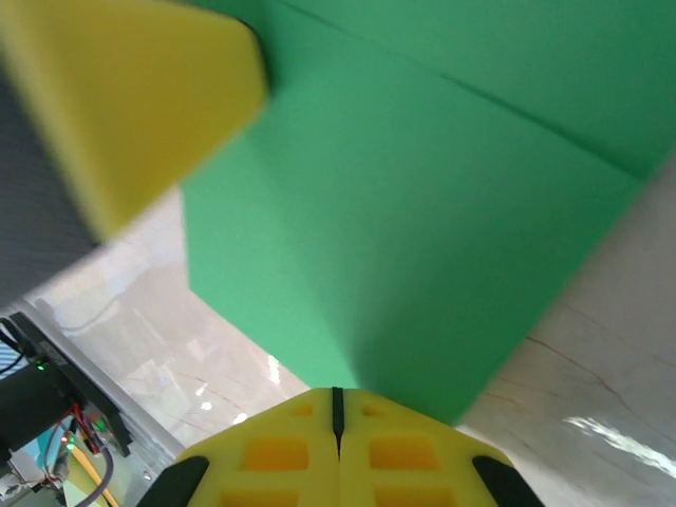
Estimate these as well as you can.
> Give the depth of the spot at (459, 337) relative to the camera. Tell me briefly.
Depth: 7.8 centimeters.
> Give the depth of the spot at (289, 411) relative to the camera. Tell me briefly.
Depth: 7.8 centimeters.
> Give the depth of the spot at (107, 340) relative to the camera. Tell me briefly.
Depth: 25.4 centimeters.
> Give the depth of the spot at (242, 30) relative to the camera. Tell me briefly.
Depth: 6.9 centimeters.
